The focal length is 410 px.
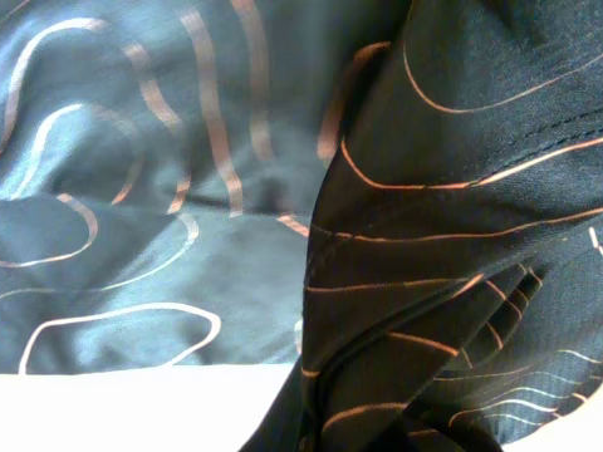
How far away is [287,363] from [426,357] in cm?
11.3

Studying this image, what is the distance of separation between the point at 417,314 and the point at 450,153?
0.039 meters

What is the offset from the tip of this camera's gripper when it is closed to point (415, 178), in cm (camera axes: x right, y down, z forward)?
(2.2, -4.6, 0.4)

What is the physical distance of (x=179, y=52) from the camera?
11.0 cm

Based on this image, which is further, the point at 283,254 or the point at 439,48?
the point at 283,254

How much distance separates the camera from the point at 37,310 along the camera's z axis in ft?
0.584

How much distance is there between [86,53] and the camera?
0.114m

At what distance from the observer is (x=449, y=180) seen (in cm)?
9.6

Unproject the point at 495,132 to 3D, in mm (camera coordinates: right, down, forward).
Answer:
(46, -22, 93)

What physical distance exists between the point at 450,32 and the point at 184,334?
5.96 inches

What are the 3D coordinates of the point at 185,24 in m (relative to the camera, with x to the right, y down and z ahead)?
(-0.029, -0.051, 0.105)

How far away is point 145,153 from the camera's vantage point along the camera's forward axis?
0.128 metres

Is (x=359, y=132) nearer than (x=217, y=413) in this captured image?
Yes

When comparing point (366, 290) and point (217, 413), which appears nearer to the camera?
point (366, 290)

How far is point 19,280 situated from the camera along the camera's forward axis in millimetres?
169

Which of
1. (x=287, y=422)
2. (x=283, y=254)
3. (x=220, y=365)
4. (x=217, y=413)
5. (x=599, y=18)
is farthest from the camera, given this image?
(x=217, y=413)

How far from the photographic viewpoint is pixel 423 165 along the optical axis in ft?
0.321

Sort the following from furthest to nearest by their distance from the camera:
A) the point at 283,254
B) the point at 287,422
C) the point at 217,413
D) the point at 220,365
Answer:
the point at 217,413 → the point at 220,365 → the point at 283,254 → the point at 287,422

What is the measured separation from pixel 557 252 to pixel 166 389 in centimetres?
18.4

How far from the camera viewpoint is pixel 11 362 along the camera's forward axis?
199 mm

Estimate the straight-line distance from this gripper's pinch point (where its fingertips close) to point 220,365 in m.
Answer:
0.107

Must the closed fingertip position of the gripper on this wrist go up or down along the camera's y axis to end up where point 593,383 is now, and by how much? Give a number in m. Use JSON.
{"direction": "down", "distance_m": 0.028}

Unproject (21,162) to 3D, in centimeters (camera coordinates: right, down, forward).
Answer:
(-8.9, -2.0, 13.6)

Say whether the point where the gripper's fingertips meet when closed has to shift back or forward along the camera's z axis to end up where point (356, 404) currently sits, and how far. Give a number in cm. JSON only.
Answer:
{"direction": "back", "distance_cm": 2.9}

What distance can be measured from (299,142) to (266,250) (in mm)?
45

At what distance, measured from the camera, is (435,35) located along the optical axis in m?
0.088

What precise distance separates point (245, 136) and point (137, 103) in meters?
0.032
